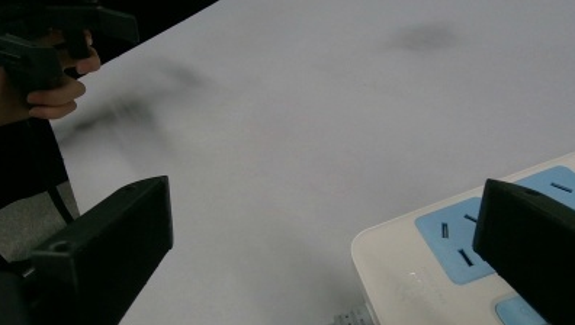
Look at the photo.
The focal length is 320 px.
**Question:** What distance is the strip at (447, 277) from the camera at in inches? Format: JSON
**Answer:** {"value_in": 5.0}

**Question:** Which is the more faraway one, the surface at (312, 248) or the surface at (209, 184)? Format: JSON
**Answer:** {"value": "surface at (209, 184)"}

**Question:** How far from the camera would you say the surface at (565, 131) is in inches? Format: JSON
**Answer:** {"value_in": 7.5}

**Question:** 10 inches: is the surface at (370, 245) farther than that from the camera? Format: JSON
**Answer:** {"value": false}

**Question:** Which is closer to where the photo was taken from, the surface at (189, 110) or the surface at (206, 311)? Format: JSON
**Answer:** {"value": "surface at (206, 311)"}

